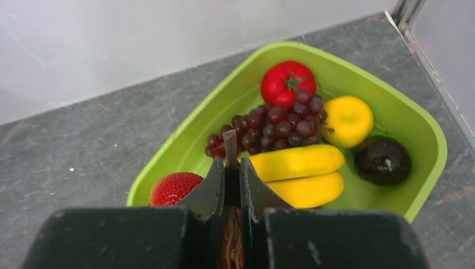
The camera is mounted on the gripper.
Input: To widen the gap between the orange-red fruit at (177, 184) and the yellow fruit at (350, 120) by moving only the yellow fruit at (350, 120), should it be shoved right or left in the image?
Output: right
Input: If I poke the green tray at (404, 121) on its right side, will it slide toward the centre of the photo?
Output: yes
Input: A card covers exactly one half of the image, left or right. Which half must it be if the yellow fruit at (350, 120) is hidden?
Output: right
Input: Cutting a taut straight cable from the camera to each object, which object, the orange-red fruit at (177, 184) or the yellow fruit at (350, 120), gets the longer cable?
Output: the yellow fruit
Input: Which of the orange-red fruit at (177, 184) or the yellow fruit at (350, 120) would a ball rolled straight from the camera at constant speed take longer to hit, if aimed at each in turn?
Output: the yellow fruit
